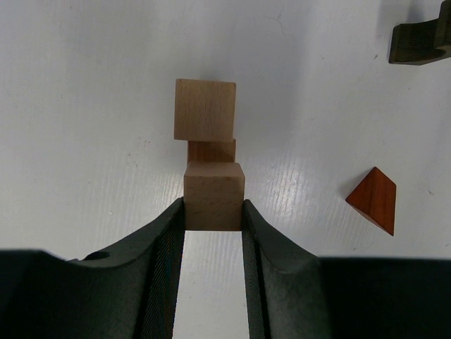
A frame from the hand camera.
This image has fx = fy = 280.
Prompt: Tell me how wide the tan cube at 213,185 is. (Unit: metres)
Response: 0.031

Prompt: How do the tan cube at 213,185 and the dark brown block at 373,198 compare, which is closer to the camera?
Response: tan cube

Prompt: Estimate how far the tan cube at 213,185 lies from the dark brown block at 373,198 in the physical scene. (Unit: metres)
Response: 0.160

